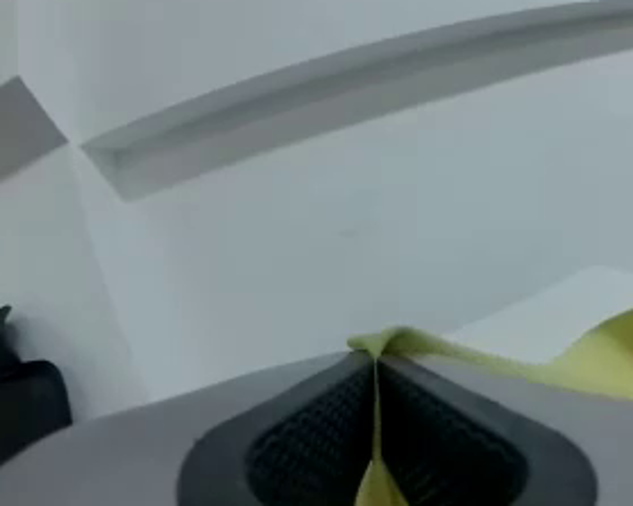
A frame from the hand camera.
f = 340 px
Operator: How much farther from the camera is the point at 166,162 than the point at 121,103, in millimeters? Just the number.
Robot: 178
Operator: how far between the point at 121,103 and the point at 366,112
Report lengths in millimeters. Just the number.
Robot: 640
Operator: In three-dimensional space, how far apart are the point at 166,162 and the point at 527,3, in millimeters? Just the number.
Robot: 1130
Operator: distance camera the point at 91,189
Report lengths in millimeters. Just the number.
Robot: 813
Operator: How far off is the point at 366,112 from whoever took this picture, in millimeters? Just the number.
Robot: 885
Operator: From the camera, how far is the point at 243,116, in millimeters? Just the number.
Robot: 906
